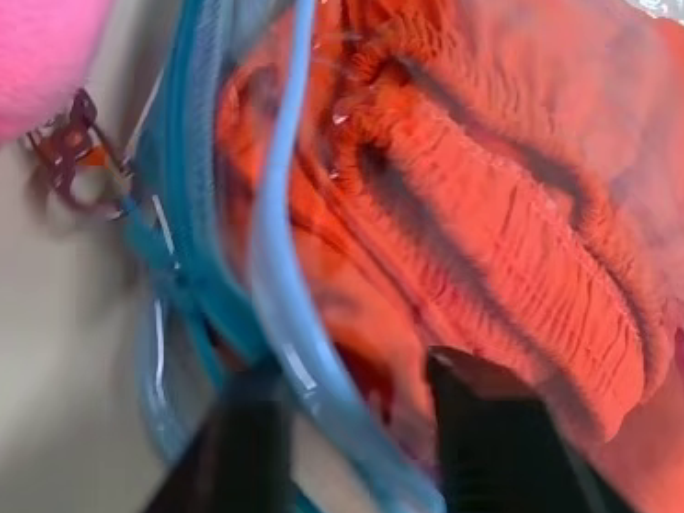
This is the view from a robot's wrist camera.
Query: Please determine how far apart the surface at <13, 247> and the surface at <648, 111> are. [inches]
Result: ~6.2 in
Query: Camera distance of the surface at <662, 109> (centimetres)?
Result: It's 19.8 cm away.
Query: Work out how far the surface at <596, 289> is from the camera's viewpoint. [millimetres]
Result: Somewhere near 154 mm.
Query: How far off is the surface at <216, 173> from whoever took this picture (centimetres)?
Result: The depth is 11.4 cm.
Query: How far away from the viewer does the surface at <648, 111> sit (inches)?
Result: The camera is 7.6 in from the surface at <648, 111>.
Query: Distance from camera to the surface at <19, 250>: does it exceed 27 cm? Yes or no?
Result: No.
